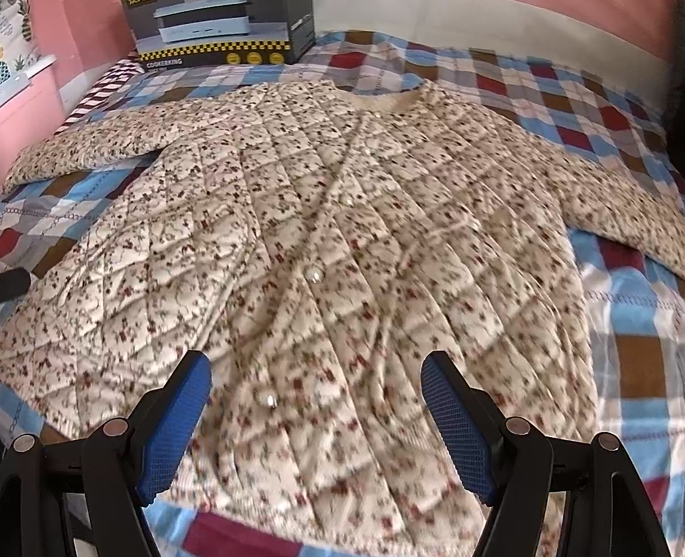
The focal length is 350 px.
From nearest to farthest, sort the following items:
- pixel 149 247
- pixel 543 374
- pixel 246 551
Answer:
pixel 246 551 → pixel 543 374 → pixel 149 247

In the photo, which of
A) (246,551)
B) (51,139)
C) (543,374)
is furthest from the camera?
(51,139)

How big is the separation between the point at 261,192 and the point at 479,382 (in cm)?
26.5

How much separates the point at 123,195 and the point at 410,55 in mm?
641

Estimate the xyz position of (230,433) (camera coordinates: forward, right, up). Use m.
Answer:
(0.182, -0.064, -0.092)

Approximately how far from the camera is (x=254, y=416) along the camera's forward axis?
19.2 cm

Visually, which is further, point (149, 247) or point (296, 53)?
point (296, 53)

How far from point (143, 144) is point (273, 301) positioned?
1.037 ft

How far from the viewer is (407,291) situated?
0.256m

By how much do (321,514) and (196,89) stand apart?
2.339 ft

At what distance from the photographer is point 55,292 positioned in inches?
9.31

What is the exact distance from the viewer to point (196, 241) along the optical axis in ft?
0.943

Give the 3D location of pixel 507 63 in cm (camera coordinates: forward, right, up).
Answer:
(64.6, 40.8, 50.4)

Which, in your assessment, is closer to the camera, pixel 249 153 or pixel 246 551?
pixel 246 551

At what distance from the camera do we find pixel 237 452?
175 millimetres

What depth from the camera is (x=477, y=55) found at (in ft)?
2.167

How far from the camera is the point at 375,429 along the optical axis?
0.645ft

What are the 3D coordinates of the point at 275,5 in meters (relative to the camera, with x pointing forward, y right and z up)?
(0.512, -0.119, 0.531)

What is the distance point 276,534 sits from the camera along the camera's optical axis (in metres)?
0.163

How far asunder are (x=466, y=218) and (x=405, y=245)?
0.242 feet

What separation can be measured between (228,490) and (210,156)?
344 millimetres

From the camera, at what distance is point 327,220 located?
0.301 m

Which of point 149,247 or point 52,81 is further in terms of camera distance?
point 52,81
